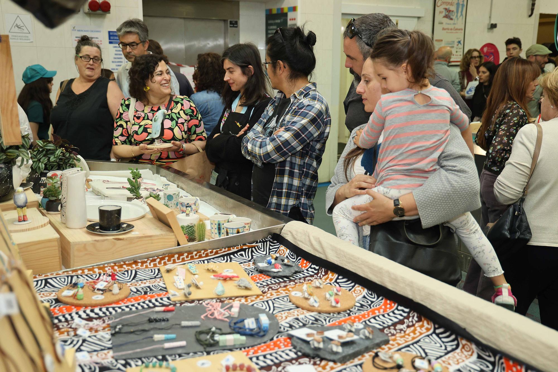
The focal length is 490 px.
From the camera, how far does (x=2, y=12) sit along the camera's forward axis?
16.8 ft

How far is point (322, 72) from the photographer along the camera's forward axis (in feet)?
22.1

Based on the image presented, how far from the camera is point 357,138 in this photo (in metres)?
2.03

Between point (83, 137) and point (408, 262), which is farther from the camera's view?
point (83, 137)

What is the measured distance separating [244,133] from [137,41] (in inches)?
73.4

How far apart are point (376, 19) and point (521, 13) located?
823 cm

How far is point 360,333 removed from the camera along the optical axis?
1.21 m

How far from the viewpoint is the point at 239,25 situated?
680cm

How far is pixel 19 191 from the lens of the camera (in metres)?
1.81

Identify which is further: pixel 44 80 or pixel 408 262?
pixel 44 80

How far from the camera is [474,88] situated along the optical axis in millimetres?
7602

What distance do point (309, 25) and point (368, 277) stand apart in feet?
18.2

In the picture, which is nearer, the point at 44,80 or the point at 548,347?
the point at 548,347

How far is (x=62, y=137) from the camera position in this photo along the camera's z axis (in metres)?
3.71

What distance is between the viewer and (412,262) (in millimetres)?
1780

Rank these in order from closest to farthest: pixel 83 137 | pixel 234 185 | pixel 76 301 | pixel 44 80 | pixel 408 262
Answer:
pixel 76 301, pixel 408 262, pixel 234 185, pixel 83 137, pixel 44 80

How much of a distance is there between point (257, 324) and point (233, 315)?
0.10m

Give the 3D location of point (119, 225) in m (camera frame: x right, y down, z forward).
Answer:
(-0.58, 0.14, 1.79)

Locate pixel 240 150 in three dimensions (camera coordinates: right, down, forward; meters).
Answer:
(-0.22, -0.20, 2.85)

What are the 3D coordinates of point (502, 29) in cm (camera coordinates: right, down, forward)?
(412, -288, 909)

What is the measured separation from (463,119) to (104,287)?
140 cm

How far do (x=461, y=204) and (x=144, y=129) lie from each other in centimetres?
217

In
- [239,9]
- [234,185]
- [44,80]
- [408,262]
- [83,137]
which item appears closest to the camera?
[408,262]
